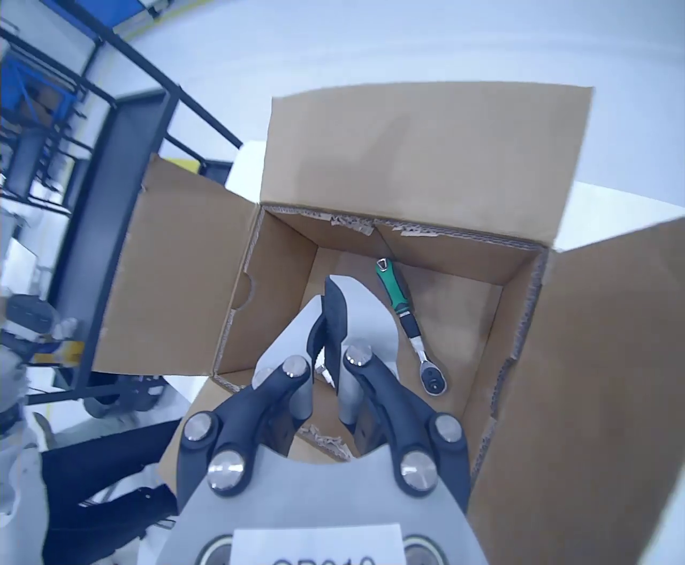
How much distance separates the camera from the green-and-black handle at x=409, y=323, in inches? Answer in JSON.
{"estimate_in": 13.8}
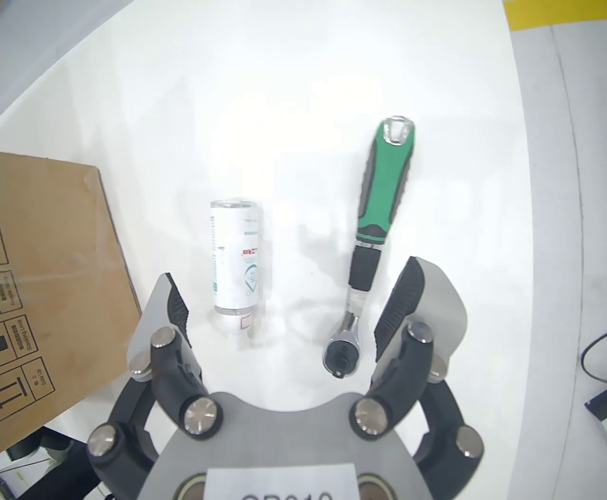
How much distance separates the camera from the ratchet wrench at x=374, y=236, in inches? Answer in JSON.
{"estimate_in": 6.4}
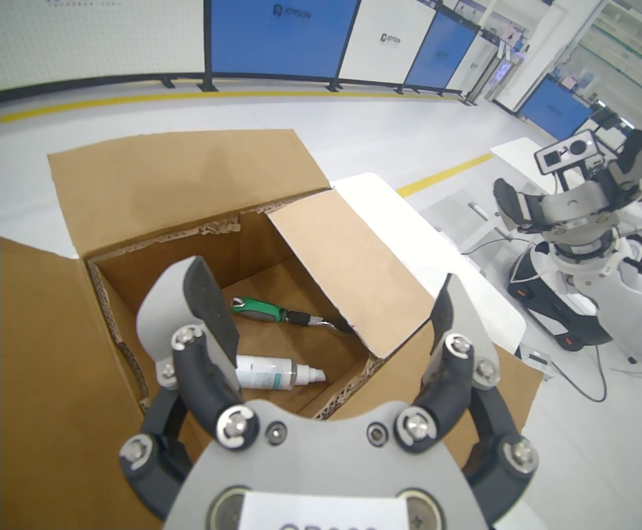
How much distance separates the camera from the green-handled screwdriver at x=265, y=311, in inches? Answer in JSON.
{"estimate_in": 14.5}
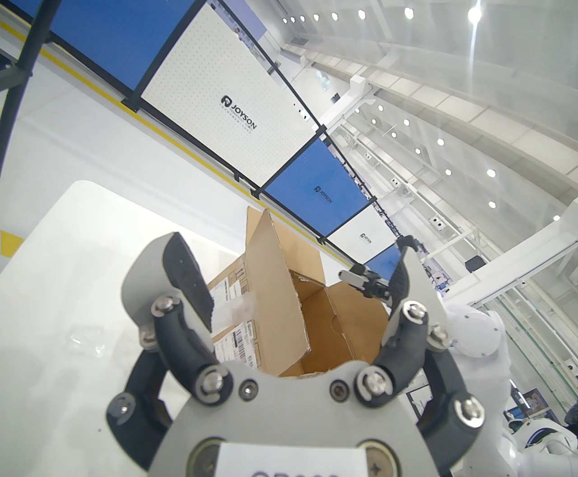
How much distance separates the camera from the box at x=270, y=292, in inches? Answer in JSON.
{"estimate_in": 12.6}
